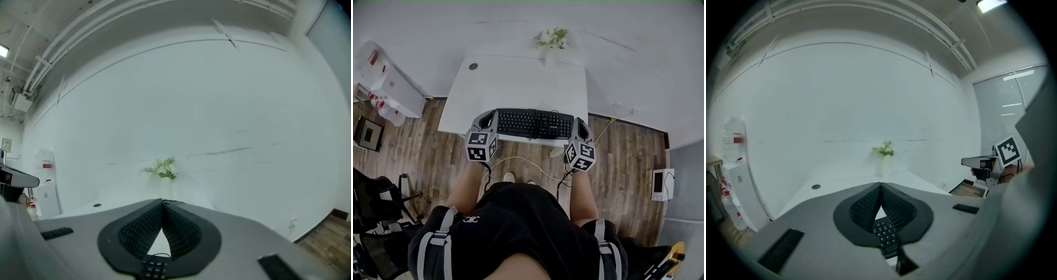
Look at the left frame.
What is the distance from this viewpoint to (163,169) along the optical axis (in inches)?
21.40

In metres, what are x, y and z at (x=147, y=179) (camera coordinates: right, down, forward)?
(-0.188, 0.275, 0.651)

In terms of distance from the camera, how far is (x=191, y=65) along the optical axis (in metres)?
0.801

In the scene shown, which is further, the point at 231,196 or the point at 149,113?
the point at 149,113

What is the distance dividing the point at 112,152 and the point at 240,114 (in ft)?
3.325

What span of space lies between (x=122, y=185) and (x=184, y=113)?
70.5 cm

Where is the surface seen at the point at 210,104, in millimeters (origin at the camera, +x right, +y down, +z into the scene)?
(252, -256, 712)

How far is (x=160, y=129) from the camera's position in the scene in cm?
71.3

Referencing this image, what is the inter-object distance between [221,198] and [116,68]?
5.129 ft

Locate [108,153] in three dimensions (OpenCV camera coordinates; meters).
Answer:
(-0.549, 0.105, 0.729)

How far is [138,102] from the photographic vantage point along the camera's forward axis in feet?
2.562

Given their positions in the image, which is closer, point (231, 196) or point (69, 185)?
point (231, 196)

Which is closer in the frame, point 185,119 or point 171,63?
point 185,119

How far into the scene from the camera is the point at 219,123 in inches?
26.69

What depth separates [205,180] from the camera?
61.4 centimetres

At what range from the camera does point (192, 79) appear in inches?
30.26

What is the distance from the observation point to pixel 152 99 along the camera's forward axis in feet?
2.530

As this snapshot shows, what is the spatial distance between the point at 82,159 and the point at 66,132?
0.537 meters

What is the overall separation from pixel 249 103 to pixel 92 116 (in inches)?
54.86

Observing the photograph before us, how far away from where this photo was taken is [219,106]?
701 mm

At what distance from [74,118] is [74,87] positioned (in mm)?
629
